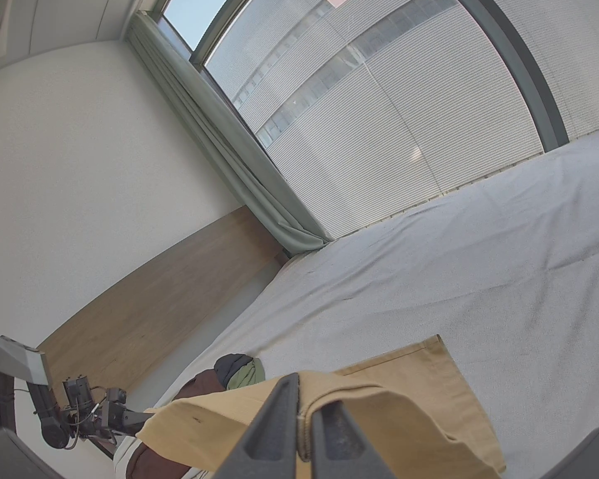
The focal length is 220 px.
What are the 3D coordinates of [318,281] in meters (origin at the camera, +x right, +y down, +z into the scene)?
(0.072, 0.163, 0.825)

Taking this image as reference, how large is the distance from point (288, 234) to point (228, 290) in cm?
47.8

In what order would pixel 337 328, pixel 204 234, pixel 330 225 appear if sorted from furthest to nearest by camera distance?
pixel 330 225 > pixel 204 234 > pixel 337 328

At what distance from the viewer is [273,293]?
1004mm

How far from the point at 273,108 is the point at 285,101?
3.65 inches

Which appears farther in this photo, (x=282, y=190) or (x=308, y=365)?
(x=282, y=190)

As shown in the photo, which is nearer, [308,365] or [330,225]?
[308,365]

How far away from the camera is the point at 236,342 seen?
0.730 metres

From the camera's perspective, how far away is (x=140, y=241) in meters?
0.936

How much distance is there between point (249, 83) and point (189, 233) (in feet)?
3.307

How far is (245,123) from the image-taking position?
132.2 centimetres

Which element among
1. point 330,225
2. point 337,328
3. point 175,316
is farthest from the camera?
point 330,225

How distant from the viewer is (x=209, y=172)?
137.7 cm

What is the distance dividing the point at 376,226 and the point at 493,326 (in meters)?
0.825

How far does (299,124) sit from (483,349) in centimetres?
131.1

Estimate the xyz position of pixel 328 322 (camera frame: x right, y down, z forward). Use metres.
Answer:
(0.076, 0.214, 0.533)

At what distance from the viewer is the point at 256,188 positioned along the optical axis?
1270mm

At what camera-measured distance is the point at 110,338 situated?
65.0cm

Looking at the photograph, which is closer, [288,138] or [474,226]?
[474,226]

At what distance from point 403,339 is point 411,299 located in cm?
11.4

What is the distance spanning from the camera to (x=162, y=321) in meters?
0.826

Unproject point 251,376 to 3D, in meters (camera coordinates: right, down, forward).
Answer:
(-0.118, 0.331, 0.458)

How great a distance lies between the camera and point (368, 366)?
1.032 ft
